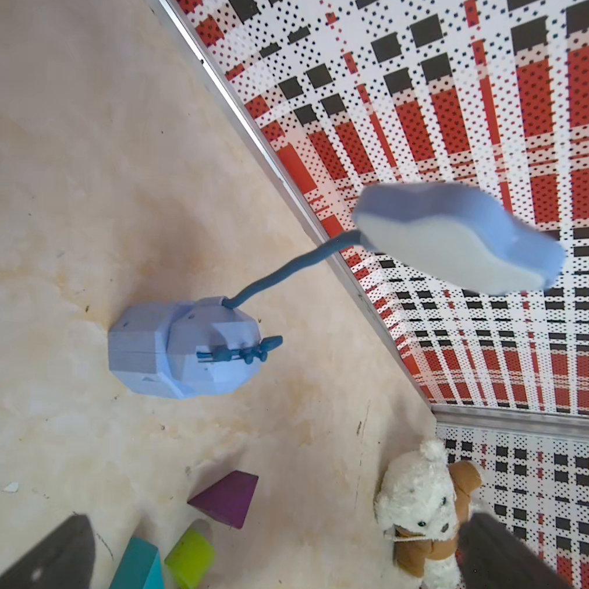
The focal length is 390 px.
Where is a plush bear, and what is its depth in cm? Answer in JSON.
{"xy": [423, 500], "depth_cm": 57.1}
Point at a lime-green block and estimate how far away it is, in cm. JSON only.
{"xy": [190, 559], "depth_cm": 29.8}
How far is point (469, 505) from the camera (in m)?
0.675
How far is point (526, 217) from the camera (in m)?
0.438
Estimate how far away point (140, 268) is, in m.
0.284
